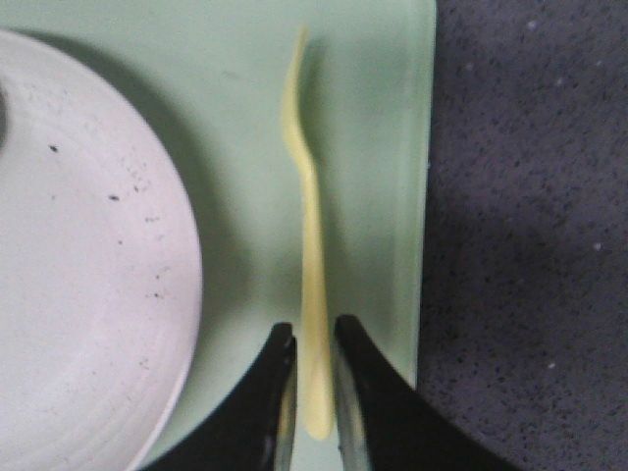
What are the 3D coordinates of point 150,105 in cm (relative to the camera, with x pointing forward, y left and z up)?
(19.9, 6.6, 4.9)

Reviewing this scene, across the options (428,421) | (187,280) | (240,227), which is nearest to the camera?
(428,421)

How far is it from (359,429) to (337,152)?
0.437 feet

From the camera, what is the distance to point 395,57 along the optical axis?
0.20 meters

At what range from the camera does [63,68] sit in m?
0.18

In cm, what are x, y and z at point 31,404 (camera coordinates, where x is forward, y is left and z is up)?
(18.9, 10.8, -7.0)

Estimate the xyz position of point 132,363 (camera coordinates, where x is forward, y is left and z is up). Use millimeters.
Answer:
(190, 69, -54)

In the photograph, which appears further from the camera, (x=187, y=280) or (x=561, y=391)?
(x=561, y=391)

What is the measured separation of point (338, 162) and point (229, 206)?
0.158 feet

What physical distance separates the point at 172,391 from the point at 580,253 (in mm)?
170

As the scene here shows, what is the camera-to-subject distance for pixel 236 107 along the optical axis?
20.0cm

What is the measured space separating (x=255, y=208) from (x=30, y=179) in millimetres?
90

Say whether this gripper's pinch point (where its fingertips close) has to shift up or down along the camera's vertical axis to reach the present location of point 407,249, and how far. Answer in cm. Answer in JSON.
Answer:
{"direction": "up", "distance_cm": 2.2}

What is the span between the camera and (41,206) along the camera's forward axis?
0.635ft

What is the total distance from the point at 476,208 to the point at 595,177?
2.05 inches

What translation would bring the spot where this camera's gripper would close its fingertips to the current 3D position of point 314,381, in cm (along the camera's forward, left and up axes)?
(6.6, 0.2, -2.7)

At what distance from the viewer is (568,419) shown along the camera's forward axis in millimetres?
198

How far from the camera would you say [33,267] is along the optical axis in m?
0.19

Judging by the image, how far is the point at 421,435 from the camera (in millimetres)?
68

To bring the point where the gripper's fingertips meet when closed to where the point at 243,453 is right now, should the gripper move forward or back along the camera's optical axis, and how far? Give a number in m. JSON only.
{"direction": "back", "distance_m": 0.052}

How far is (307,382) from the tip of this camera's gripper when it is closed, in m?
0.07

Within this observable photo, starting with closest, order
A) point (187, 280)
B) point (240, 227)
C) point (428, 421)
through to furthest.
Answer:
point (428, 421) → point (187, 280) → point (240, 227)

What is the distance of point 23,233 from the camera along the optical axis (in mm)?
193

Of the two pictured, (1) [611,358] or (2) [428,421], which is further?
(1) [611,358]

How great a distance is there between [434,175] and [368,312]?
6.3 centimetres

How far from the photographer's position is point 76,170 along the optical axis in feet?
0.64
